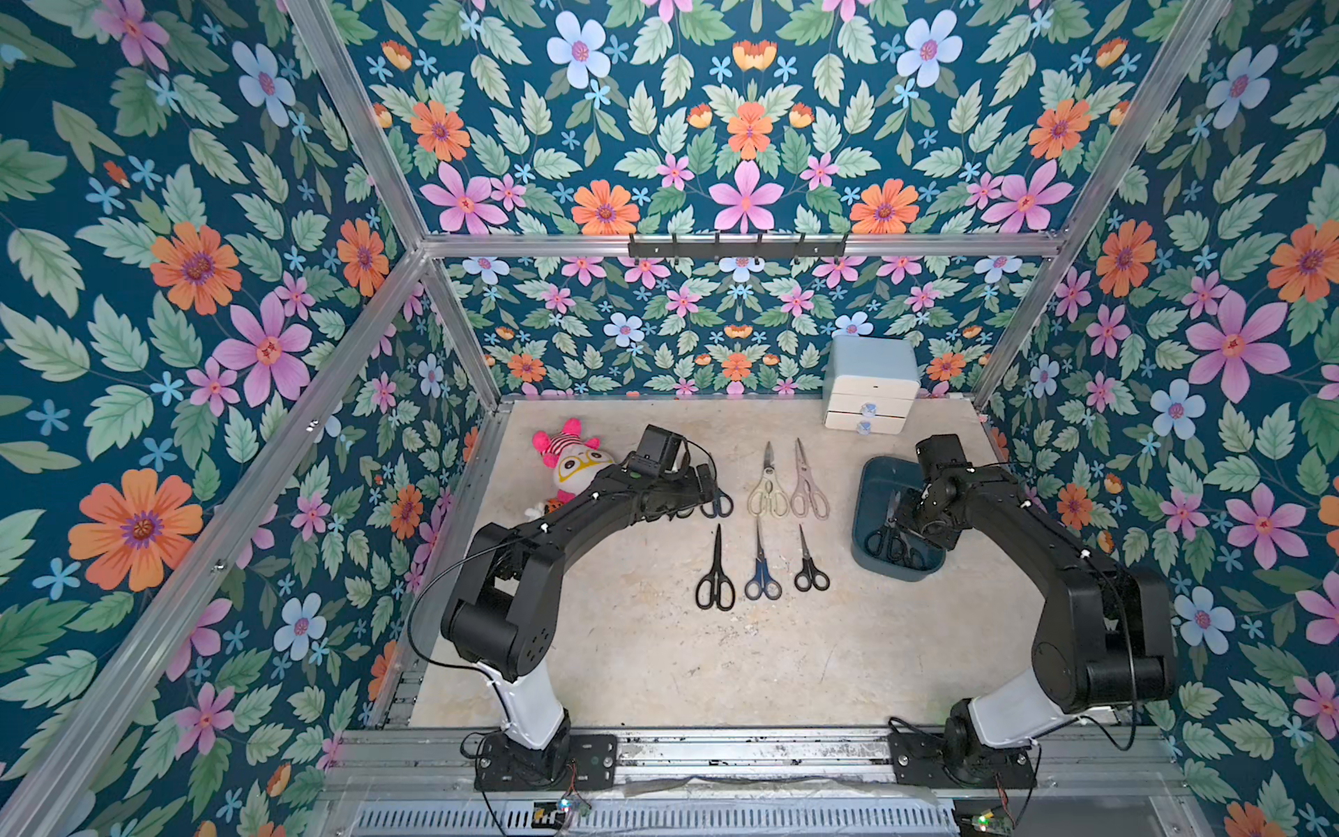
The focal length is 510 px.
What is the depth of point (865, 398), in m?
1.10
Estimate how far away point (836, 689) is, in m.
0.82
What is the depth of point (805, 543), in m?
0.98
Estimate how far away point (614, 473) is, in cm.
69.8
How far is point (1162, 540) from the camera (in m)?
0.78
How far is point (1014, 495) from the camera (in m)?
0.61
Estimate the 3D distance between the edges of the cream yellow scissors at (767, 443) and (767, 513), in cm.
16.8
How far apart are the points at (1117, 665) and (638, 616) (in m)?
0.67
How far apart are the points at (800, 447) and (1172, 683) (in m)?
0.74
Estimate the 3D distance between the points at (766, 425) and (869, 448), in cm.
23.5
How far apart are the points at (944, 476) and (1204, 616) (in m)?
0.42
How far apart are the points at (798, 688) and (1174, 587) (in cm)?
57.9
